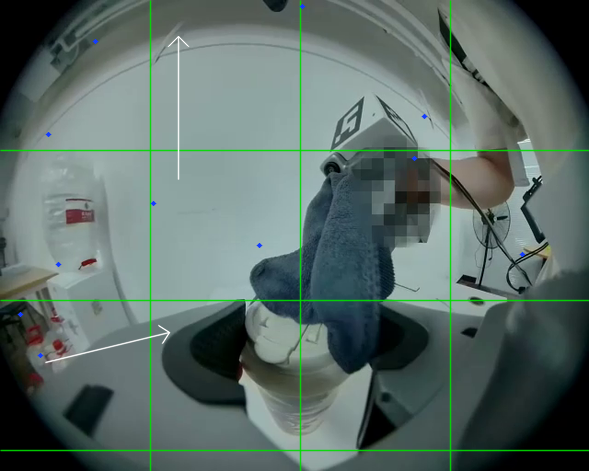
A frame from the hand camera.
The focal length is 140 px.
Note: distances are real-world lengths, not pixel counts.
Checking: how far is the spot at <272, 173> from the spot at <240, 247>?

about 33.1 cm

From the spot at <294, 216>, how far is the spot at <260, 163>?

about 26.1 cm

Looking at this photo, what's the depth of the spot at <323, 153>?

about 58.0 cm

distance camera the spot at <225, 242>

about 51.6 cm

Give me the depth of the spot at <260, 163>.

about 52.2 cm

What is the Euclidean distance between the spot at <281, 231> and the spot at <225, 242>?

about 23.2 cm

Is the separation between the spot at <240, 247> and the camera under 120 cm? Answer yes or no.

yes

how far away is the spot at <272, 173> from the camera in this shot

about 53.8 cm

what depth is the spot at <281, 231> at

about 56.6 cm

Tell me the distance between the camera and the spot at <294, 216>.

about 57.4 cm

